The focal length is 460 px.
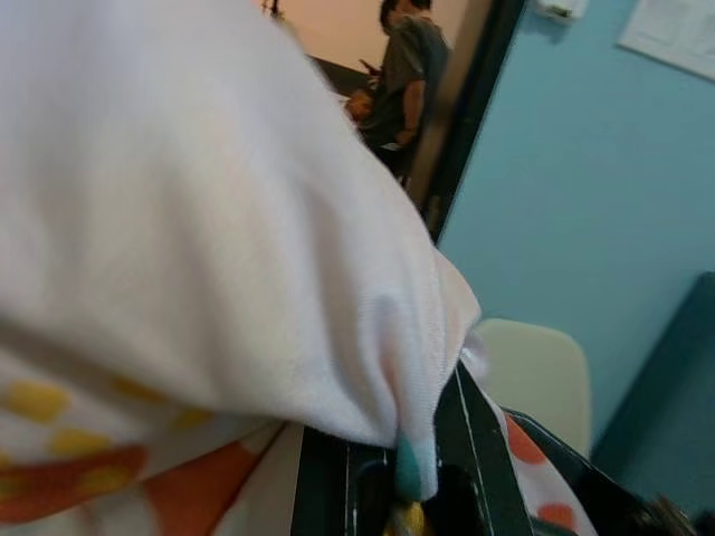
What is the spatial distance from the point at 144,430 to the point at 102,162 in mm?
48

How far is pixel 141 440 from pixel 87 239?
0.042 metres

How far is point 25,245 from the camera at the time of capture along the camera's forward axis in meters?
0.061

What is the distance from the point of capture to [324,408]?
2.48 inches

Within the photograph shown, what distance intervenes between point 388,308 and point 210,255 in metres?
0.026

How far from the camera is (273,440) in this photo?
0.273ft

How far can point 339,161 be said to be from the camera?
70 millimetres

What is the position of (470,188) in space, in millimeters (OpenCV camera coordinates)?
(173, -125, 720)

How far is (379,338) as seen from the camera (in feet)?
0.213

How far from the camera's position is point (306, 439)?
0.066 meters

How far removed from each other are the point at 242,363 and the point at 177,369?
0.44 inches

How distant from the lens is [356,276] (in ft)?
0.212

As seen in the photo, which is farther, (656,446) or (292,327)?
(656,446)

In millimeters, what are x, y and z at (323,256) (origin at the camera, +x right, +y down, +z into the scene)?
(-5, -2, 66)

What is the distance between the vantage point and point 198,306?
2.50 inches

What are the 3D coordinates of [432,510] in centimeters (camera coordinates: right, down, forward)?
(1.1, 3.7, 6.9)

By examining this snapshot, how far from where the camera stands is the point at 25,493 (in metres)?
0.085

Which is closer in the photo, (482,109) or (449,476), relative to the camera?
(449,476)

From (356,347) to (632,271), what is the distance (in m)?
0.909
